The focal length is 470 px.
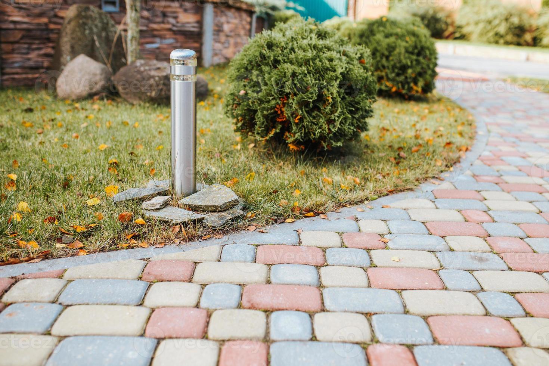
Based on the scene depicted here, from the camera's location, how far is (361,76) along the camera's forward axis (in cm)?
391

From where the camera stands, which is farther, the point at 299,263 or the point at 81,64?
the point at 81,64

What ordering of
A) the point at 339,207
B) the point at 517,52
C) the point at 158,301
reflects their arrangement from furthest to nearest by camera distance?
the point at 517,52 > the point at 339,207 > the point at 158,301

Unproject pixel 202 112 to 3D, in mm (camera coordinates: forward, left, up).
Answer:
(5930, 921, 892)

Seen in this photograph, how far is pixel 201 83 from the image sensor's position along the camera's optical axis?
22.0 ft

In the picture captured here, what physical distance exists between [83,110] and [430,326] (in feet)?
16.9

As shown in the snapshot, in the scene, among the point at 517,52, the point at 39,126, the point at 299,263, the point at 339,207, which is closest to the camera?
the point at 299,263

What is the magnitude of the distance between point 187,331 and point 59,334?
0.50 metres

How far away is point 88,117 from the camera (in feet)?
17.9

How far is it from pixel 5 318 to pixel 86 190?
1381 millimetres

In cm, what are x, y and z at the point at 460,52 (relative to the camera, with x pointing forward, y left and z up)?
(1866, -746, 525)

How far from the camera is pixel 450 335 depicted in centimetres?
193

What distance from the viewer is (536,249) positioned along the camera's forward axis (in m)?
2.77

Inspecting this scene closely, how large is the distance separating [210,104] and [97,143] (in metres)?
2.32

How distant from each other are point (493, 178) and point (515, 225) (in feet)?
3.53

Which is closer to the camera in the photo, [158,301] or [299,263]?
[158,301]

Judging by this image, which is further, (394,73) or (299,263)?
(394,73)

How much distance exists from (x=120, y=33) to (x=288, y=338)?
732 cm

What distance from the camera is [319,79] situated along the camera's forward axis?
149 inches

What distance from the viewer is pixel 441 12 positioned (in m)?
23.3

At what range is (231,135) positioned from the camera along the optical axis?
15.7 ft

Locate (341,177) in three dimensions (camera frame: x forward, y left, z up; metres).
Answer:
(3.67, -0.53, 0.04)

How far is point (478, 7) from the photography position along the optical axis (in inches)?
883
